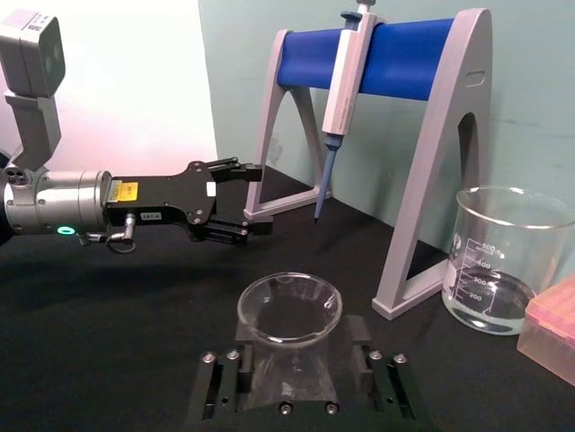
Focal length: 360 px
Prompt: Please give distance of the surface at column 337, row 82 from the surface at column 365, row 374. I need it in cm. Number only.
Response: 30.2

Prompt: Please give distance of the surface at column 535, row 314 from the surface at column 460, row 304. I need it in cm. Number only.
Response: 6.2

Prompt: Please give distance of the surface at column 474, row 358 from the surface at column 113, row 306. I need it in cm. Number only.
Response: 36.0

Prompt: Is the surface at column 337, row 82 or is the surface at column 365, row 374 the farther one from the camera?
Response: surface at column 337, row 82

Prompt: Of the two, the surface at column 113, row 306 and the surface at column 535, row 314, which one is farther back?
Response: surface at column 113, row 306

Prompt: Find the depth of the surface at column 474, row 358. I need it in cm. Number only.
Response: 30.6

Prompt: For this image, is the surface at column 488, row 72 less than 72 centimetres away from the camera? (yes/no)
Response: yes

